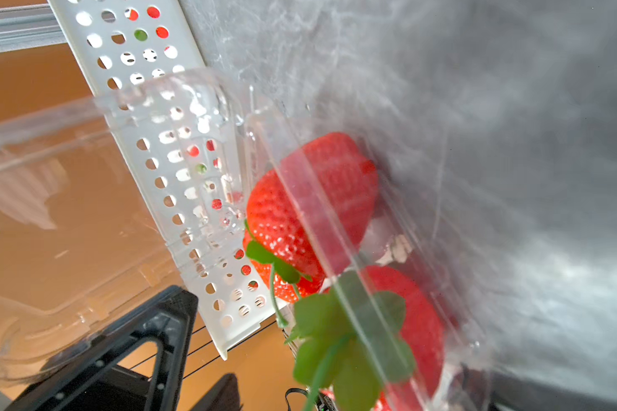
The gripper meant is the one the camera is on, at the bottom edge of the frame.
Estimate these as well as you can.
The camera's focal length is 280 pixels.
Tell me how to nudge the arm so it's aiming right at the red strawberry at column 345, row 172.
1 millimeter left, then 64 millimeters up
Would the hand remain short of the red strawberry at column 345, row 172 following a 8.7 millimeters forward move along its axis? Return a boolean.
true
